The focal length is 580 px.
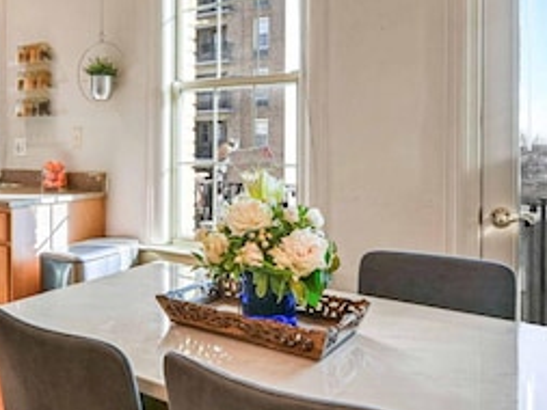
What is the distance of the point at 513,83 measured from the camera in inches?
85.3

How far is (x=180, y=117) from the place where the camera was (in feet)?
9.79

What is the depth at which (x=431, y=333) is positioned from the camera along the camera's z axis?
56.2 inches

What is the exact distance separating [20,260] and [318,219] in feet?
6.29

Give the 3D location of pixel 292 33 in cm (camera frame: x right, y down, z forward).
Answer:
(7, -79, 263)

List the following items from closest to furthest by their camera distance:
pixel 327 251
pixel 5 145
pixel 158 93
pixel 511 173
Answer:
pixel 327 251 → pixel 511 173 → pixel 158 93 → pixel 5 145

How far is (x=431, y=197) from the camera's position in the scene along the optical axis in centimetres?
232

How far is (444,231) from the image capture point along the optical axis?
2308 mm

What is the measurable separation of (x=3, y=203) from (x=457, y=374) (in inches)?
88.2

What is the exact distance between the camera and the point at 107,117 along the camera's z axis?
3132mm

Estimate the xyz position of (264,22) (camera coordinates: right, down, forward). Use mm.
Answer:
(-54, -868, 2694)

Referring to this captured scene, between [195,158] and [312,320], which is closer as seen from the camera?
[312,320]

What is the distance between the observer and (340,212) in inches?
98.7

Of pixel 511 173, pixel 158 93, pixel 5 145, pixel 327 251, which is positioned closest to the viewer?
pixel 327 251

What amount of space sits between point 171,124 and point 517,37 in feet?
5.29

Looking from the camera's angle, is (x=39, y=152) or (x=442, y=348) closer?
(x=442, y=348)

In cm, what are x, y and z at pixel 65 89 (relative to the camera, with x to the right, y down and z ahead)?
(-125, -70, 328)

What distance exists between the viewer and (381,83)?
236 cm

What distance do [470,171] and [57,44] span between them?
94.3 inches

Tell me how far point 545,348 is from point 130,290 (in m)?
1.01

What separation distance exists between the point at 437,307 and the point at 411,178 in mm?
727

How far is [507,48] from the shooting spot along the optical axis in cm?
216

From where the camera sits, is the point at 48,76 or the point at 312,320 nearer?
the point at 312,320
